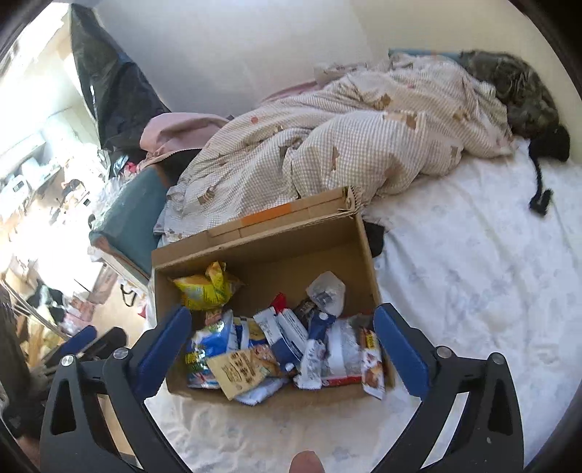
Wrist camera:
### the camera and the box seen at (x=364, y=247) more than 10 centimetres apart?
(1) Yes
(2) No
(1) Yes

### Given the yellow bag seen at (x=206, y=287) and the spot at pixel (x=322, y=386), return the one closer to the camera.
(1) the yellow bag seen at (x=206, y=287)
(2) the spot at pixel (x=322, y=386)
(2) the spot at pixel (x=322, y=386)

### Quick one: the spot at pixel (x=432, y=304) or the spot at pixel (x=436, y=91), which is farther out from the camera?
(1) the spot at pixel (x=436, y=91)
(2) the spot at pixel (x=432, y=304)
(1) the spot at pixel (x=436, y=91)

### Which sits in front relative to the camera, the spot at pixel (x=134, y=329) or the spot at pixel (x=138, y=177)?
(1) the spot at pixel (x=138, y=177)
(2) the spot at pixel (x=134, y=329)
(1) the spot at pixel (x=138, y=177)

### How far from the yellow bag seen at (x=206, y=287) is the box seen at (x=364, y=247)?
(1) 18.6 centimetres
(2) 39.3 centimetres
(3) 82.8 centimetres
(1) 18.6 centimetres

